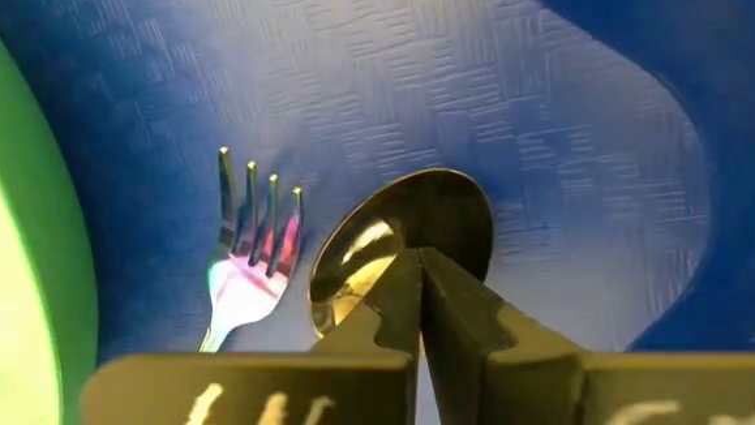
**How far from the tips of my gripper is the spoon, in cm? Reply in plain English. If something is missing from the image, reply 'skip'.**
0.9 cm from the fingertips.

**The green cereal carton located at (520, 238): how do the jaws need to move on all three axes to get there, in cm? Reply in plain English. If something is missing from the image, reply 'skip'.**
skip

